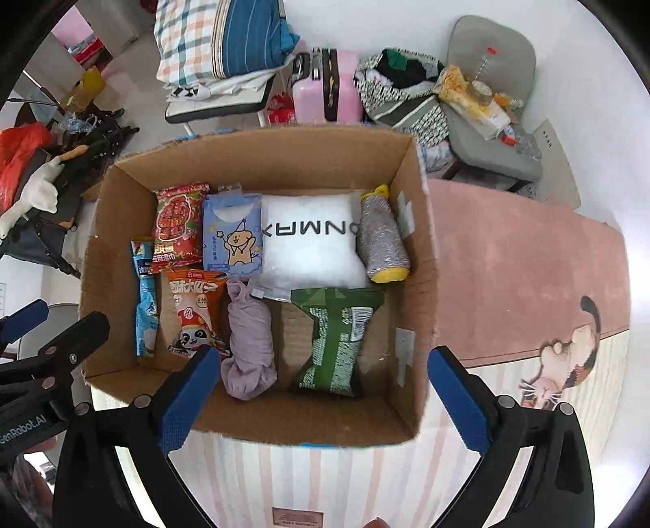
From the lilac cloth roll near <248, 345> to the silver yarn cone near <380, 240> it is 15.6 centimeters.
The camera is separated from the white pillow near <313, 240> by 21.5 centimeters.
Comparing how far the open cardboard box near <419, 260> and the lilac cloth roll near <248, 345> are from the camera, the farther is the lilac cloth roll.
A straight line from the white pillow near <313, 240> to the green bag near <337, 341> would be 8.8 centimeters long.
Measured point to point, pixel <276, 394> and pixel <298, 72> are 84.2 centimeters apart.
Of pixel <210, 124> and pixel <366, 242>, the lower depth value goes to pixel <366, 242>.
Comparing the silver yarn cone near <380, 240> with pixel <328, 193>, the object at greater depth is pixel <328, 193>.
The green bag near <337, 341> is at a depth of 19.9 centimeters.
